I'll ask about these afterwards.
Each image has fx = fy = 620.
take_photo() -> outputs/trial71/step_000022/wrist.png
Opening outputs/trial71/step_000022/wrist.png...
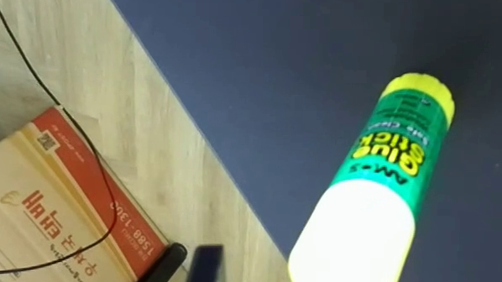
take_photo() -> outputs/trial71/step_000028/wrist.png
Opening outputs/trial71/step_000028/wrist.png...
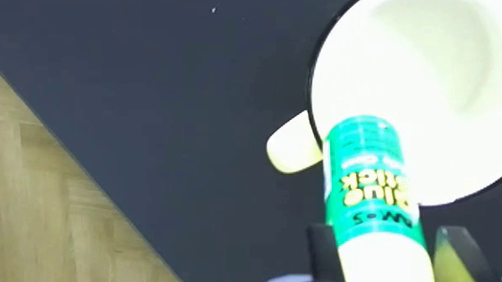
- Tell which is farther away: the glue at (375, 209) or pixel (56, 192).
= pixel (56, 192)
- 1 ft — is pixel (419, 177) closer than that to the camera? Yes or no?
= Yes.
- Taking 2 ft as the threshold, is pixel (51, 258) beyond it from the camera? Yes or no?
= Yes.
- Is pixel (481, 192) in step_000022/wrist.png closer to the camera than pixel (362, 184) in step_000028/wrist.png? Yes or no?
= No.
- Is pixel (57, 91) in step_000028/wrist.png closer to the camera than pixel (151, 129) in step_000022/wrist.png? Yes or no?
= Yes.
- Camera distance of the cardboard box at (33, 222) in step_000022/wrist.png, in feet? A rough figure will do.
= 4
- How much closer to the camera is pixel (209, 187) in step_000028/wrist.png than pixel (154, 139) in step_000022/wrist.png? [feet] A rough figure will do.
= 3
